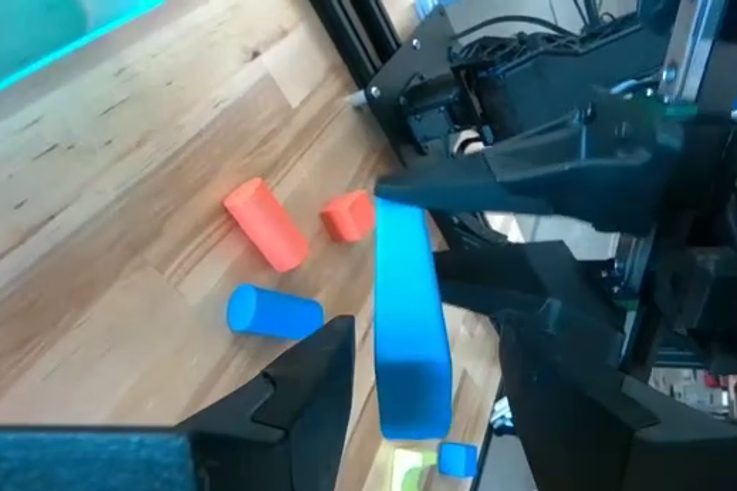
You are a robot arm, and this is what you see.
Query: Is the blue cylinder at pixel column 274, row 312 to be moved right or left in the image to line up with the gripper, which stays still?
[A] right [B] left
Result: A
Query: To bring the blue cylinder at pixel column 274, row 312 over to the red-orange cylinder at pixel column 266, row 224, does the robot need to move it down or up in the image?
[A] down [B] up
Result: B
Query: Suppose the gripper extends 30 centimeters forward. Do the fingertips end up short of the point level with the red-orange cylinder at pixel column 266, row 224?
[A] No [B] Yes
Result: A
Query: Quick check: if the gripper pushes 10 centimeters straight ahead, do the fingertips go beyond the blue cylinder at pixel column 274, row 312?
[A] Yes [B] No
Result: B
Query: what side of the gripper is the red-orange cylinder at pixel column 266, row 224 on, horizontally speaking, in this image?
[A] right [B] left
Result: B
